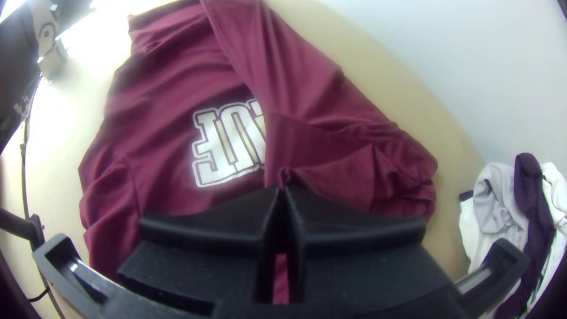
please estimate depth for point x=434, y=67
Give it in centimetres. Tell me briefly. 40.3 centimeters.
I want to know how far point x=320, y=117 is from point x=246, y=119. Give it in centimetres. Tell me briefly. They're about 8.4 centimeters apart.
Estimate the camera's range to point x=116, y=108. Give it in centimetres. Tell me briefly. The camera is 18.8 centimeters from point x=116, y=108.
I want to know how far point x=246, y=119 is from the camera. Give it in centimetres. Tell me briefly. It's 22.6 centimeters away.
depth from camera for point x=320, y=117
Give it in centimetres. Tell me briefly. Looks like 23.0 centimeters.
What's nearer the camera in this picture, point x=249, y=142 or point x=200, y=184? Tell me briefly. I'd say point x=200, y=184.
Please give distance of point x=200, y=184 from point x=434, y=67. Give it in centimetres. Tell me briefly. Close to 57.2 centimeters.
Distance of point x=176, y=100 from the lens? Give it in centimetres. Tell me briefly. Around 21.8 centimeters.
